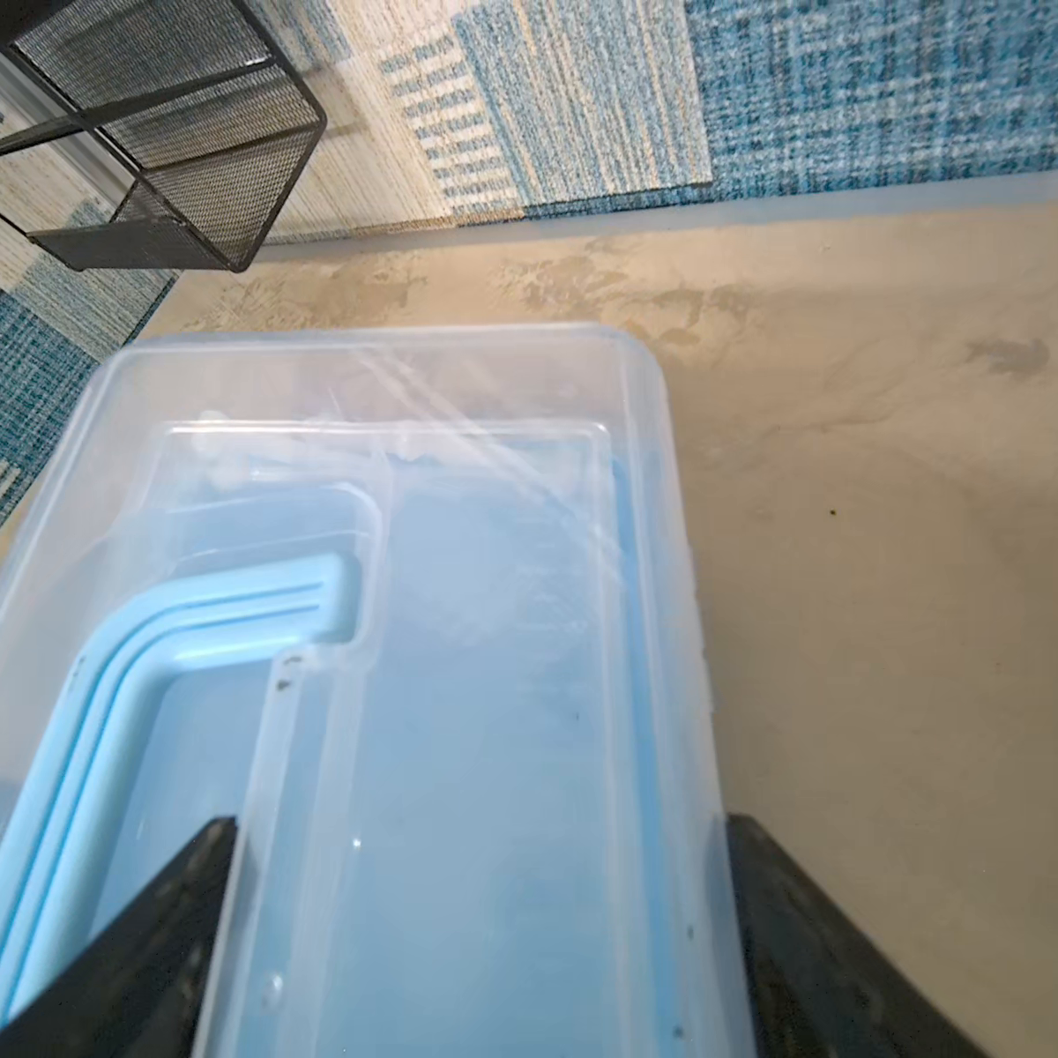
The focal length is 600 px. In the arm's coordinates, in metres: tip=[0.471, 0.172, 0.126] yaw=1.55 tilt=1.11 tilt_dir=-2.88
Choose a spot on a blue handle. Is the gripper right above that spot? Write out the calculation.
Blue handle: pixel (156, 661)
Spot straight below the gripper: (663, 893)
Gap right in the picture ~ -0.075 m
Gap up in the picture ~ 0.040 m
Picture right, in the arm's axes = (cos(yaw), sin(yaw)) = (cos(1.55), sin(1.55)) = (0.021, 1.000)
Picture up, in the arm's axes = (-sin(yaw), cos(yaw)) = (-1.000, 0.021)
Move = gap right * picture right + gap up * picture up = -0.075 * (0.021, 1.000) + 0.040 * (-1.000, 0.021) = (-0.042, -0.074) m
Target = tip + move = (0.471, 0.172) + (-0.042, -0.074) = (0.429, 0.098) m
Distance to move = sqrt((-0.042)**2 + (-0.074)**2) = 0.085 m
Lined up (within 0.02 m)? 0.085 >= 0.02, so no
